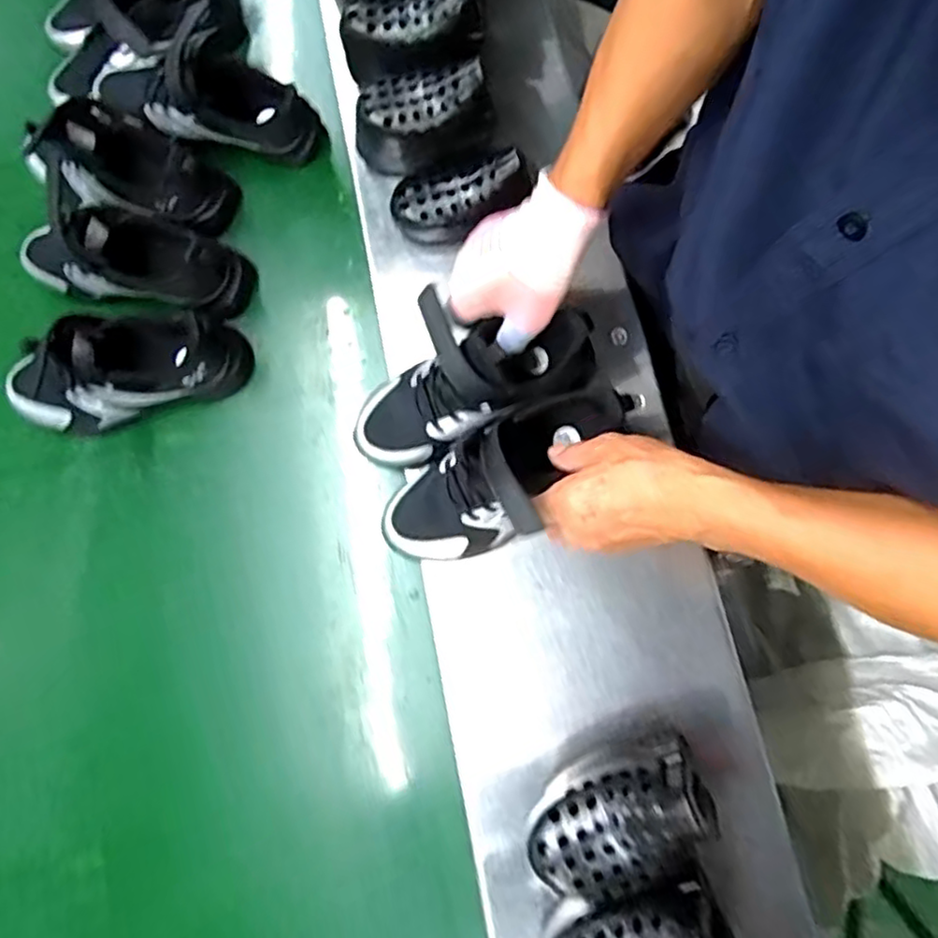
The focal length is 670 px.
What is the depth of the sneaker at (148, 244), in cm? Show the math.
Opposite edges: (38, 228), (246, 312)
True size parallel to the image plane ≈ 21.0 cm
Size in pixels = √((246 − 38)² + (312 − 228)²) = 224 px
Depth = focal length × true size ÷ size in pixels = 670 × 21.0 ÷ 224 = 62.8 cm
